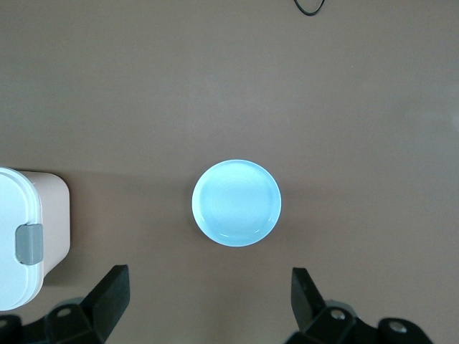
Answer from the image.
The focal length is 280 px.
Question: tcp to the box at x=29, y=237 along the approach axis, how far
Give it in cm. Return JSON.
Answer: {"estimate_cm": 27.2}

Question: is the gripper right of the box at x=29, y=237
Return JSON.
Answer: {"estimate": true}

